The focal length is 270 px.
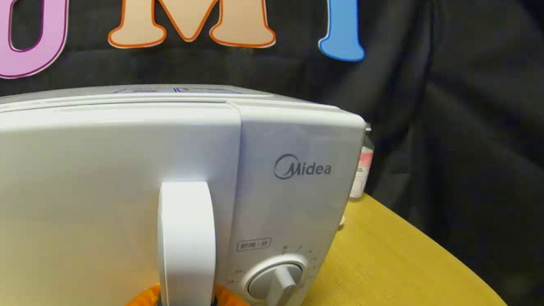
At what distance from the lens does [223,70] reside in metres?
0.508

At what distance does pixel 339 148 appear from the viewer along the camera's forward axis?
129 mm

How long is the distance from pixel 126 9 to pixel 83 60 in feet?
0.492

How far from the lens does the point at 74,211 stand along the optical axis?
0.284 feet

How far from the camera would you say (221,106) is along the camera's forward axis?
10.8 cm

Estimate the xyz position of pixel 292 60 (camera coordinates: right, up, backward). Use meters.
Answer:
(0.055, 0.226, -0.547)

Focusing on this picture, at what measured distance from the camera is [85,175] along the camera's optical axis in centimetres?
8.5

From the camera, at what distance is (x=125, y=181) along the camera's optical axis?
9.2 cm

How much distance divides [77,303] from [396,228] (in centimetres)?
50.6

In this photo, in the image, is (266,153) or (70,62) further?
(70,62)

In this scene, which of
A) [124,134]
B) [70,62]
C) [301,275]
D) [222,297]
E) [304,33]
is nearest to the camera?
[124,134]

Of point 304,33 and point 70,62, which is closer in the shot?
point 70,62

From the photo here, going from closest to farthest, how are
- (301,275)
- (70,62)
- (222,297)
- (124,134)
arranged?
(124,134) → (222,297) → (301,275) → (70,62)

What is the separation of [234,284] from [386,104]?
689 mm

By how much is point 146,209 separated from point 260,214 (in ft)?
0.174

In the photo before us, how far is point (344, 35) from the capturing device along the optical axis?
22.35 inches

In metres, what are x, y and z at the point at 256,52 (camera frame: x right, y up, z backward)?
(-0.019, 0.237, -0.517)

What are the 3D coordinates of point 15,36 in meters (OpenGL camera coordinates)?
(-0.518, 0.328, -0.314)

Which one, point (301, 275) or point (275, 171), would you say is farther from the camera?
point (301, 275)

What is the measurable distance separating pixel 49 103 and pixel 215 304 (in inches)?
5.63

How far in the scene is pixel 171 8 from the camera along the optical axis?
429 mm

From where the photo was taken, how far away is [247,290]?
0.134 metres

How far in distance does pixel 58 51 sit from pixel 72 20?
84mm
